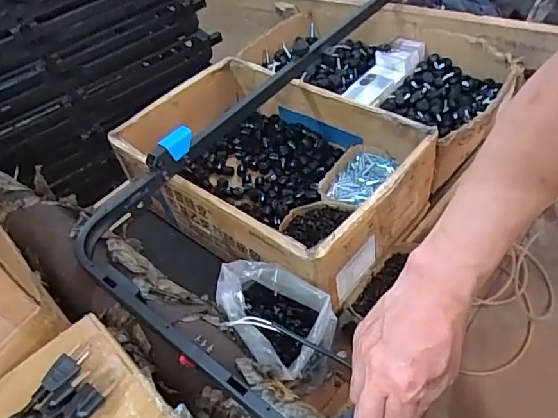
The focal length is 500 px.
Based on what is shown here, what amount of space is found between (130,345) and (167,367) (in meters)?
0.058

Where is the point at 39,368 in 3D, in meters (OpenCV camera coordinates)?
(-0.266, 0.177, 0.550)

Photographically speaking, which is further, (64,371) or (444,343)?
(64,371)

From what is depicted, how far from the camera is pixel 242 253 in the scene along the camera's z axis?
2.737 ft

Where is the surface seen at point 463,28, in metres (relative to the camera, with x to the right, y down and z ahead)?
(0.406, -0.398, 1.094)

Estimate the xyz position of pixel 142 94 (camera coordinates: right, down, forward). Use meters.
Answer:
(-0.504, -0.424, 1.835)

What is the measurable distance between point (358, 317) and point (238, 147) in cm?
51.1

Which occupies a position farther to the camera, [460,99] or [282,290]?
[460,99]

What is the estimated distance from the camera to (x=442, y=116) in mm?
1068

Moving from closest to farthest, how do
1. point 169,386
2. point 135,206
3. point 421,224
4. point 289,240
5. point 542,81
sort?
point 542,81 < point 169,386 < point 289,240 < point 135,206 < point 421,224

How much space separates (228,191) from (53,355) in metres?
0.543

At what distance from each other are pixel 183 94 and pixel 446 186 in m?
0.602

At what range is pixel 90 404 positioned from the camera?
1.582 feet

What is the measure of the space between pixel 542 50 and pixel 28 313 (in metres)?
1.080

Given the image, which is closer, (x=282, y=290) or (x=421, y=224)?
(x=282, y=290)

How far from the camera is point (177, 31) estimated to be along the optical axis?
6.057ft

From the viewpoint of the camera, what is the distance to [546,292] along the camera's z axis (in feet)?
5.007

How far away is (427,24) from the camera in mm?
1136

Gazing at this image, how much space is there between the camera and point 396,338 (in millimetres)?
422

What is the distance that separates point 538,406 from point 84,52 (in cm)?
172.3

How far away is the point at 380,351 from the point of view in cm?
42.3

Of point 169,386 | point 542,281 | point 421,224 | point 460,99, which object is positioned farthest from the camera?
point 542,281

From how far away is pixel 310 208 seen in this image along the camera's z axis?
88.3 centimetres
